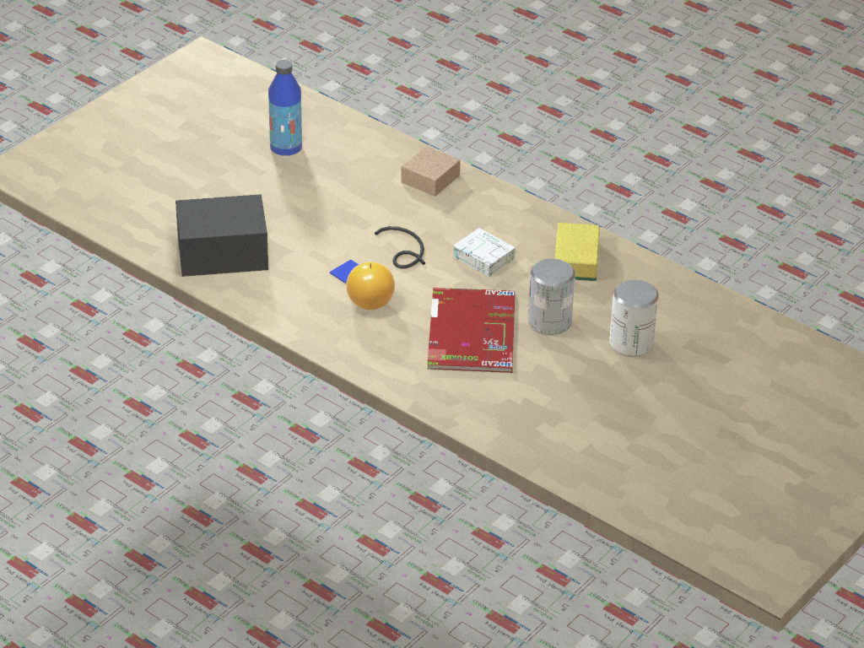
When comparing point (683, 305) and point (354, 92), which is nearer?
point (683, 305)

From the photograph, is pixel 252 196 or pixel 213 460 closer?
pixel 252 196

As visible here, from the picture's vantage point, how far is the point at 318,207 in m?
4.228

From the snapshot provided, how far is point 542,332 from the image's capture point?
3.958 meters

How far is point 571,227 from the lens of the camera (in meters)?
4.133

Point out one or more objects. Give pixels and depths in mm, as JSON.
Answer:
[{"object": "bottle", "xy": [285, 111], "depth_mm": 4290}, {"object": "box", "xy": [222, 234], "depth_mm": 4028}]

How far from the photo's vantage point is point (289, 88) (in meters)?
4.270

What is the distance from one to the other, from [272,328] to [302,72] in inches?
80.89

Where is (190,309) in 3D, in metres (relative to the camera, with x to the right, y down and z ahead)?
(-0.527, -0.032, 5.180)

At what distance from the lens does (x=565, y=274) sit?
3912 mm

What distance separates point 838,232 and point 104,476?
1.801 meters

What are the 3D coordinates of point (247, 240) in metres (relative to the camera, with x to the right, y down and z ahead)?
(-0.314, -0.141, 4.039)

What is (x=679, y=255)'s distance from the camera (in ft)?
17.589

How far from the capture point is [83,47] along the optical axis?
5986 millimetres

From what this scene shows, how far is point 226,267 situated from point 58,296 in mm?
1230

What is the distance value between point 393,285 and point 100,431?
111.2 cm

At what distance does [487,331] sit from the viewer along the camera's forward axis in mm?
3953
